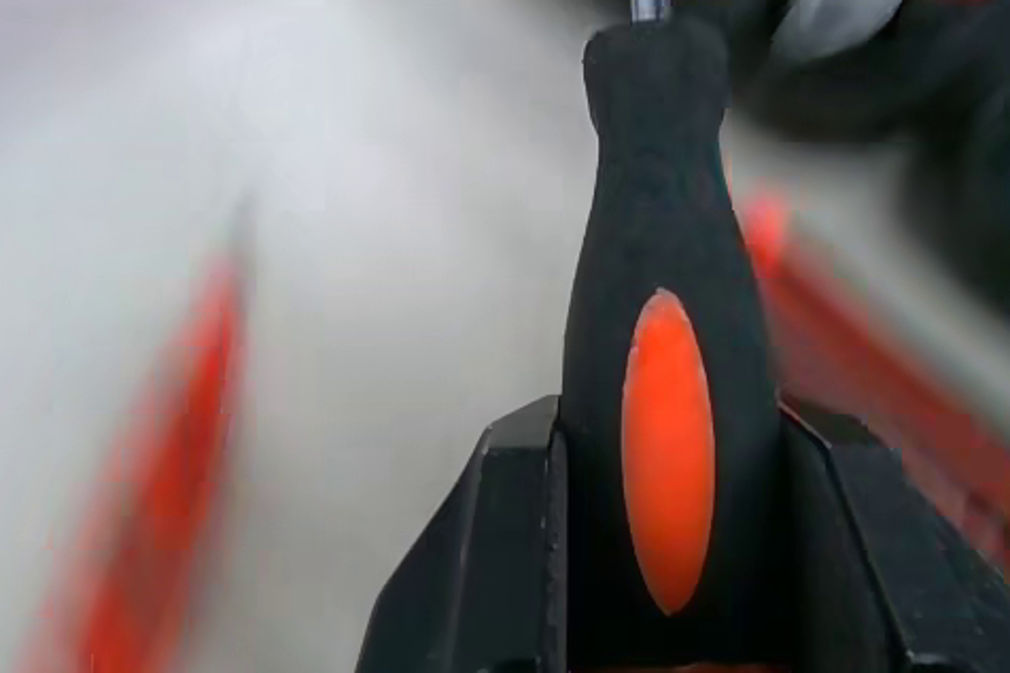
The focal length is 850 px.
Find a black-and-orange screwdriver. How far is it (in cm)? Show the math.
Pixel: (669, 412)
Opposite edges: (568, 324), (763, 317)
Size in the image = √((763 − 568)² + (324 − 317)²) = 195 px
Real size ≈ 1.9 cm
Distance = focal length × real size ÷ size in the image = 850 × 1.9 ÷ 195 = 8.3 cm
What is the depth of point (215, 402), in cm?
16.1
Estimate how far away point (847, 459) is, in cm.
7.2
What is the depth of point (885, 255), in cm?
16.7
